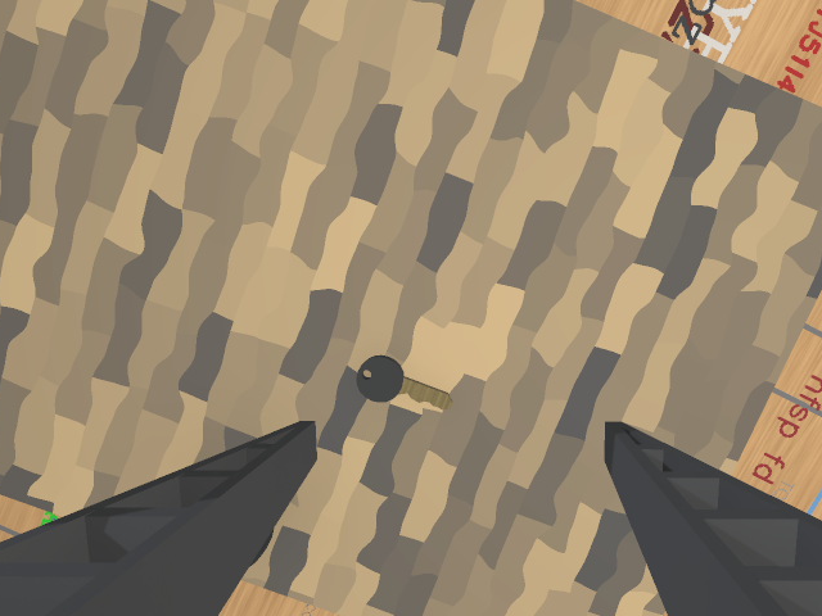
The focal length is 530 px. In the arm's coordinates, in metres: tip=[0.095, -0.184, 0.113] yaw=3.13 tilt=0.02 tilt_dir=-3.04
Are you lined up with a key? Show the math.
Key: at (396, 384)
Spot straight below the gripper: (465, 389)
Offset right in the picture: about -0.029 m
Offset up in the picture: about 0.004 m
Picture right, in the arm's axes = (cos(yaw), sin(yaw)) = (cos(3.13), sin(3.13)) = (-1.000, 0.012)
Picture up, in the arm's axes = (-sin(yaw), cos(yaw)) = (-0.012, -1.000)
Move = offset right * picture right + offset up * picture up = -0.029 * (-1.000, 0.012) + 0.004 * (-0.012, -1.000) = (0.029, -0.004) m
Target = tip + move = (0.095, -0.184) + (0.029, -0.004) = (0.124, -0.188) m
Distance to move = sqrt(0.029^2 + (-0.004)^2) = 0.029 m
Lined up (within 0.02 m)? 0.029 >= 0.02, so no
